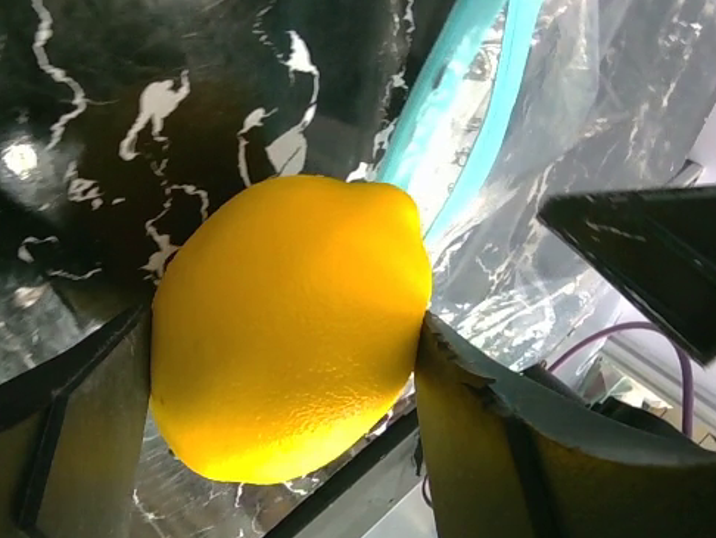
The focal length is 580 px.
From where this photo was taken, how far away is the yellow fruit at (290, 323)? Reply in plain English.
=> The yellow fruit at (290, 323) sits 4.7 inches from the camera.
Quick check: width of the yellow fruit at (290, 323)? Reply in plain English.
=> For the yellow fruit at (290, 323), the width is 2.4 inches.
